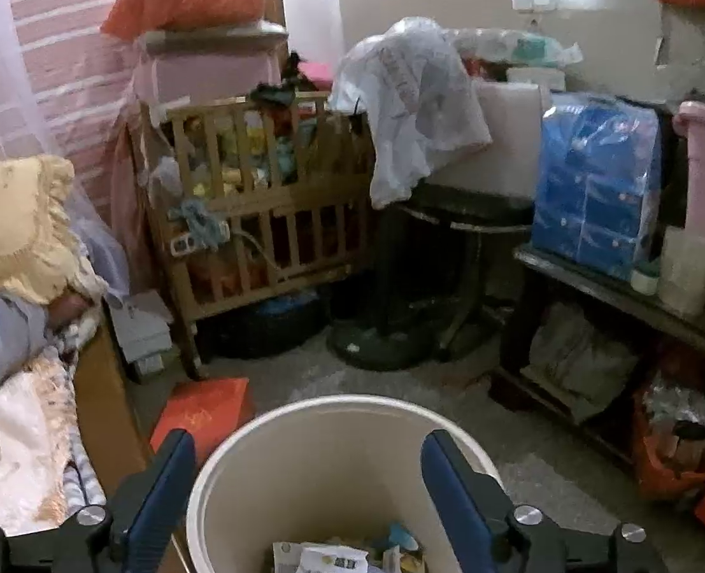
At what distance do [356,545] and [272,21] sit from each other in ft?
6.448

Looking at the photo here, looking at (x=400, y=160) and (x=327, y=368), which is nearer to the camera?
(x=400, y=160)

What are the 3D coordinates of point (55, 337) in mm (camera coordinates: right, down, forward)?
(-449, 66, 472)

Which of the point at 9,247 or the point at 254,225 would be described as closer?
the point at 9,247

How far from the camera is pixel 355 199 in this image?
4.265ft

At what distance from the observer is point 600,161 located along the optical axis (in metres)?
0.669

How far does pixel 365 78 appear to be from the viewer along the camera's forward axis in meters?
0.888

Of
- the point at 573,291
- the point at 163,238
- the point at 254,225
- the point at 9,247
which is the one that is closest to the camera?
the point at 9,247

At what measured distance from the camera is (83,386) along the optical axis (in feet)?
1.372

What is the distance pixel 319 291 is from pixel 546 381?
77.8 centimetres

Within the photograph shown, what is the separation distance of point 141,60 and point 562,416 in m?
1.609

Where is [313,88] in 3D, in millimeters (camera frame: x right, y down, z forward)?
(-122, -729, 1305)

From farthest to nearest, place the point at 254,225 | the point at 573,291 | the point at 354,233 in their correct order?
the point at 354,233, the point at 254,225, the point at 573,291

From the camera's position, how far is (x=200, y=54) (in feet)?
3.570

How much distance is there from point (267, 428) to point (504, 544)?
1.073 ft

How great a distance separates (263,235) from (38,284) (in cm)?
75.5

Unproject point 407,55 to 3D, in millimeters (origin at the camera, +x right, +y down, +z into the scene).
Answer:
(154, -581, 857)

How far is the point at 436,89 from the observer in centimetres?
90.1

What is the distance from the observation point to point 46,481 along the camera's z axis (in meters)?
0.262

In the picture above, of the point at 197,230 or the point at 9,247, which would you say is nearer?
the point at 9,247

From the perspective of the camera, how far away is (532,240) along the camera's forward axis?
856 mm

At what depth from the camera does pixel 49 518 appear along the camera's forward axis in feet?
0.708

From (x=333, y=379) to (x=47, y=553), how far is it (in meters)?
1.121
